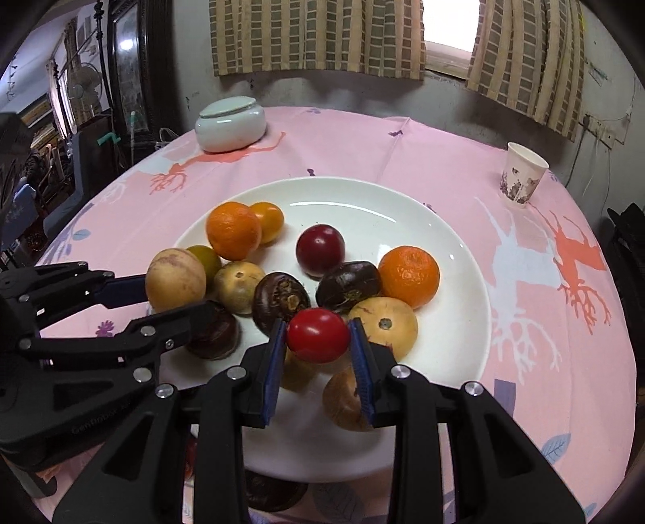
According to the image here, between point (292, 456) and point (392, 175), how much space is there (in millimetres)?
327

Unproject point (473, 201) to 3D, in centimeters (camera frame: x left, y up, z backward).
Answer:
(-20.7, 8.4, -27.9)

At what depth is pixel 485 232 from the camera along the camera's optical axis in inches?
9.50

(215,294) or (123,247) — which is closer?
(215,294)

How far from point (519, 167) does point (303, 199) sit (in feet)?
0.981

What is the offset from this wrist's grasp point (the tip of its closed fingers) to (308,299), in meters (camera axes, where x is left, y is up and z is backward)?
(0.008, 0.013, -0.035)

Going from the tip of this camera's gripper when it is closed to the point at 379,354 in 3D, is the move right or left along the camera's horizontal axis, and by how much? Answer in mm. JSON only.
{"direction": "right", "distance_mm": 23}

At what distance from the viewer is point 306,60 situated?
680 millimetres

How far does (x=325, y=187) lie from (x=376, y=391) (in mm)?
212

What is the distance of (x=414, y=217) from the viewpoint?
0.218 metres

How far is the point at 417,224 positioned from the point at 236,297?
0.169 meters

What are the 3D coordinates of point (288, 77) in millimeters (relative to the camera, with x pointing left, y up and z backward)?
(132, 807, -851)

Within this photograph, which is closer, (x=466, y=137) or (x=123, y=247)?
(x=123, y=247)

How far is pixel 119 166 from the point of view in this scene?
120.6 cm

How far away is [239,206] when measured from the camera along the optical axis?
0.171m

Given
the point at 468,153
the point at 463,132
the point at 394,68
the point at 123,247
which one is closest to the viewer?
the point at 123,247

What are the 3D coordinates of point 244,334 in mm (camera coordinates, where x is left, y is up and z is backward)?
(54, -51, -168)

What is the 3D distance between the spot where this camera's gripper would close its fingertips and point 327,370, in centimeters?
4.0

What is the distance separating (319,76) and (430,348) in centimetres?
106.2

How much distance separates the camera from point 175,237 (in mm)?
245

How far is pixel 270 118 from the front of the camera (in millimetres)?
490

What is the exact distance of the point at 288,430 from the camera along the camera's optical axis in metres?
0.124

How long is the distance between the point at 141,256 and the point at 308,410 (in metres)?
0.236

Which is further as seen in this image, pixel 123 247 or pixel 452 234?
pixel 123 247

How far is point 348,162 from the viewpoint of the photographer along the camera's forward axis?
334mm

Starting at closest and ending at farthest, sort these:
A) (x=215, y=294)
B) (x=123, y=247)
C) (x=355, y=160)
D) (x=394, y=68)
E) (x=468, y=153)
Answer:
1. (x=215, y=294)
2. (x=123, y=247)
3. (x=355, y=160)
4. (x=468, y=153)
5. (x=394, y=68)

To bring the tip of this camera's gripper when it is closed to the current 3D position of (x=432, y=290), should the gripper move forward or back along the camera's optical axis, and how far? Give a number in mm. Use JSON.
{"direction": "forward", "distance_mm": 27}
